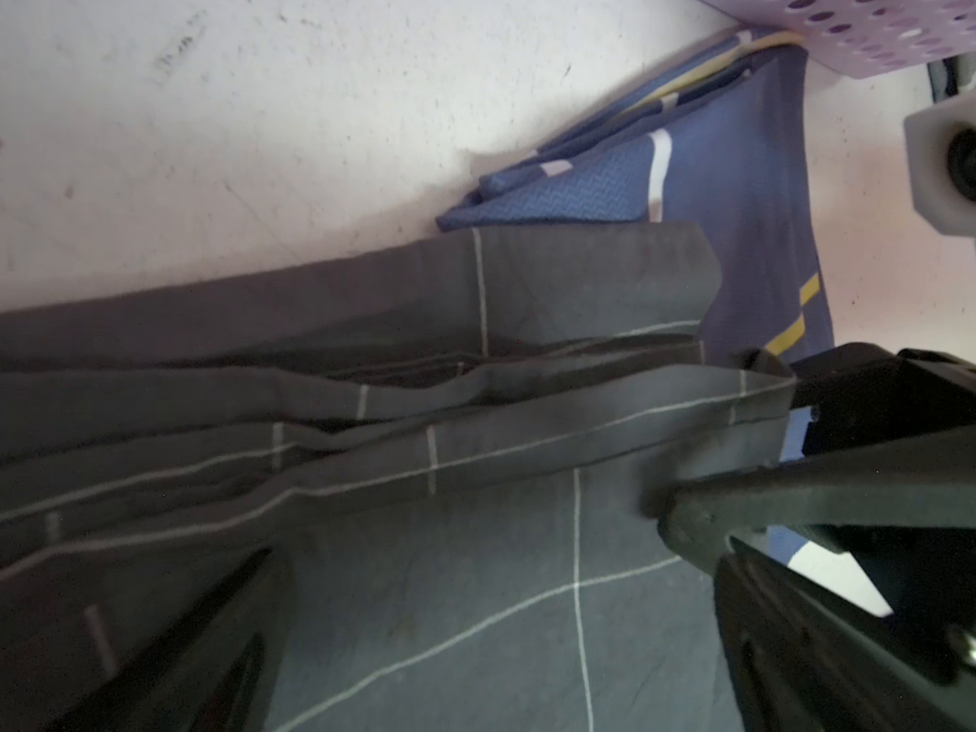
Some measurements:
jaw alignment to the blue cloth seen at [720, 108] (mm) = right 75, then up 80
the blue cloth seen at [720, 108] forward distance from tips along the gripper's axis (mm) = 106
